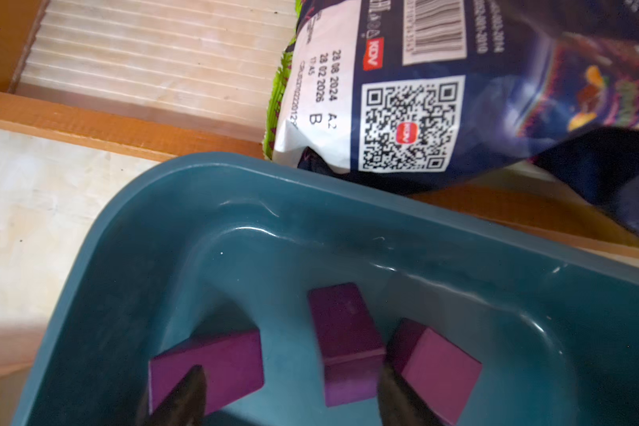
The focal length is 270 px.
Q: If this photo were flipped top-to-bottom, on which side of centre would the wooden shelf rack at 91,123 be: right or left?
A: left
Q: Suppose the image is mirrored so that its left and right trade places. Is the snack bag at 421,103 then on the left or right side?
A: left
